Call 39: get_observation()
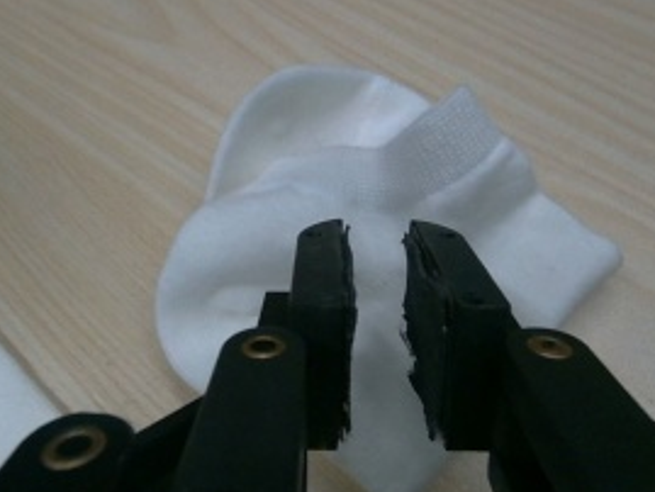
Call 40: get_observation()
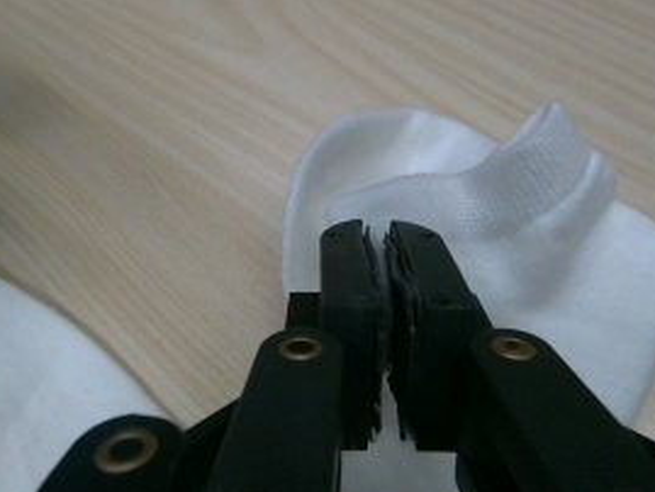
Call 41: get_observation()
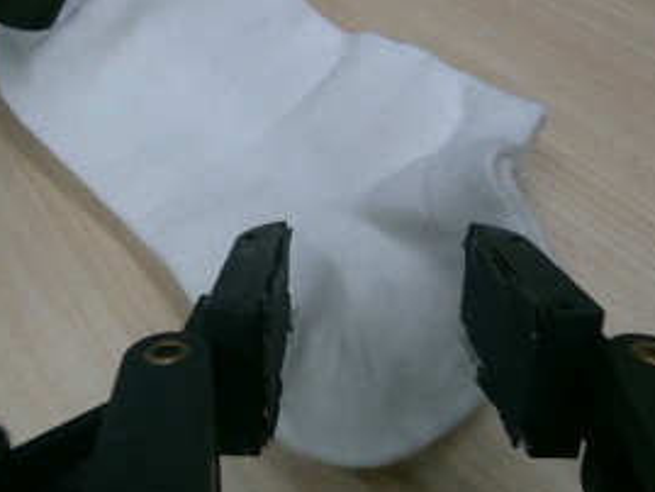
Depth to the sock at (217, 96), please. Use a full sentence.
The picture puts the sock at (217, 96) at a depth of 14.1 cm.
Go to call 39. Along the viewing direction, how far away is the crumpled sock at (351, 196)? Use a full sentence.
Seen from the camera, the crumpled sock at (351, 196) lies at a depth of 10.8 cm.
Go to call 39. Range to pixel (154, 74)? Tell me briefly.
The distance from the camera to pixel (154, 74) is 17.5 cm.
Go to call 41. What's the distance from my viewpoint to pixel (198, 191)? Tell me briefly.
The camera's distance to pixel (198, 191) comes out to 12.5 cm.
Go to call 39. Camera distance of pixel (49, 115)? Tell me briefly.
The distance from the camera to pixel (49, 115) is 17.0 cm.
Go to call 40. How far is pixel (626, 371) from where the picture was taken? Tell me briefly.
Pixel (626, 371) is at a depth of 11.9 cm.
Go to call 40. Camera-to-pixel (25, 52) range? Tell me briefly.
The range from the camera to pixel (25, 52) is 18.7 cm.
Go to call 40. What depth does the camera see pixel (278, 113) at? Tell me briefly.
The distance from the camera to pixel (278, 113) is 16.8 cm.
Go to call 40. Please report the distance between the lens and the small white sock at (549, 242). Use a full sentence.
Judging by eye, the small white sock at (549, 242) is 11.4 cm from the camera.
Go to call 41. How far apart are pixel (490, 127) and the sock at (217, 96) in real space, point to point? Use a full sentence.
As the crow flies, pixel (490, 127) to the sock at (217, 96) is 7.3 cm.
